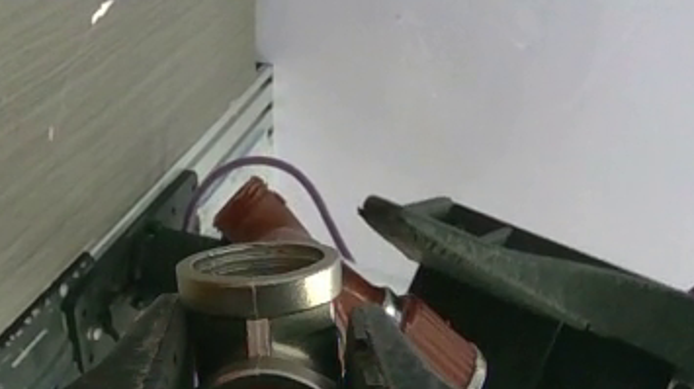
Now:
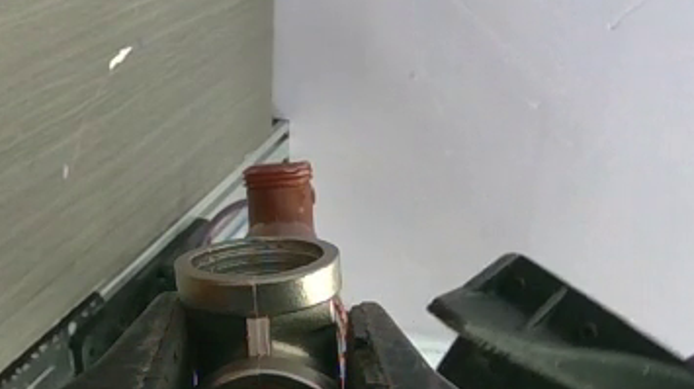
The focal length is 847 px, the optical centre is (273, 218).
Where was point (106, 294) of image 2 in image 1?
[96, 253]
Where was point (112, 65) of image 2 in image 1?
[94, 20]
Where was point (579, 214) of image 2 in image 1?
[567, 155]
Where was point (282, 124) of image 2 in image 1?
[266, 68]
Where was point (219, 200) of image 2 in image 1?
[206, 151]
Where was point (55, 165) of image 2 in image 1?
[40, 127]
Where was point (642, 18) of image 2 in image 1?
out of view
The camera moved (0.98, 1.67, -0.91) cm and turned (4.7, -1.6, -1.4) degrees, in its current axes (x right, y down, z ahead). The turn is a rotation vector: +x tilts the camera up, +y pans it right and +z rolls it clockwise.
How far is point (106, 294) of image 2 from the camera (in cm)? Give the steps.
Same point in image 1: (96, 253)
Lens distortion: small
Corrected for the turn = (96, 253) rotated by (-4.7, 1.6, 1.4) degrees = (118, 319)
Shift in y = 319 - 294 = 25 px
Pixels from centre = 319 - 218 = 101 px
Depth = (focal length * move down - pixels from centre * move ahead) / shift = (847 * 1.67 - 101 * (-0.91)) / 25 = (1414.49 - (-91.91)) / 25 = 1506.4 / 25 = 60.3 cm
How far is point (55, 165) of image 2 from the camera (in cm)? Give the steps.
Same point in image 1: (40, 127)
Lens distortion: small
Corrected for the turn = (40, 127) rotated by (-4.7, 1.6, 1.4) degrees = (68, 192)
Shift in y = 192 - 165 = 27 px
Pixels from centre = 192 - 218 = -26 px
Depth = (focal length * move down - pixels from centre * move ahead) / shift = (847 * 1.67 - (-26) * (-0.91)) / 27 = (1414.49 - 23.66) / 27 = 1390.83 / 27 = 51.5 cm
